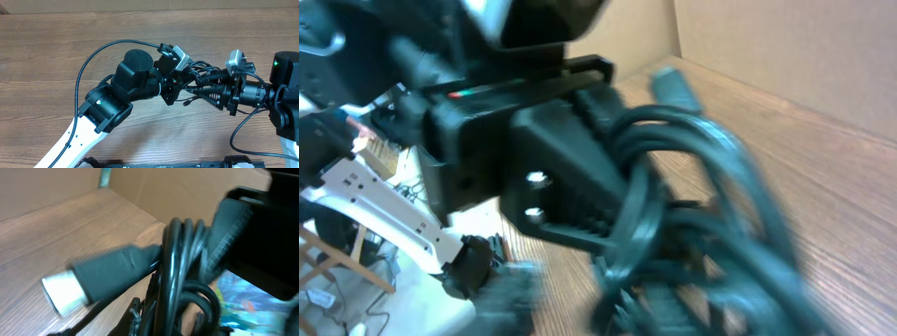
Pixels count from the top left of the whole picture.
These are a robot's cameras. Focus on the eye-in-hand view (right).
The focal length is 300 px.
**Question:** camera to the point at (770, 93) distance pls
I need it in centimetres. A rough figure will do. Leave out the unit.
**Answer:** 77

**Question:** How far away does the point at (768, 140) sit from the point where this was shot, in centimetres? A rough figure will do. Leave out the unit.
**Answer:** 65

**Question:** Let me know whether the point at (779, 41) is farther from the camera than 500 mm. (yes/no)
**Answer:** Yes

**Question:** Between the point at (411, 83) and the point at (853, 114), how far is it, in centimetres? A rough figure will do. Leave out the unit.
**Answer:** 75

